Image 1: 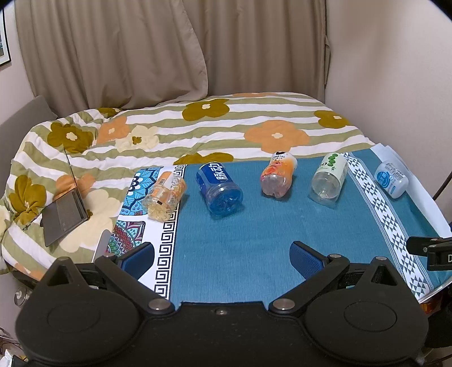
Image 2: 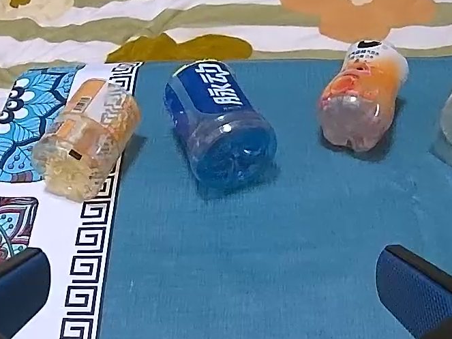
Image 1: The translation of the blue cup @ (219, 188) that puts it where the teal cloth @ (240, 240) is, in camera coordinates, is 1.3 inches to the right, 3.4 inches down and 0.2 inches back.
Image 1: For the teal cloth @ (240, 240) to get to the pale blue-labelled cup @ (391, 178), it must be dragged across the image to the right.
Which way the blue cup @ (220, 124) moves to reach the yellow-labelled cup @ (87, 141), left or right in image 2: left.
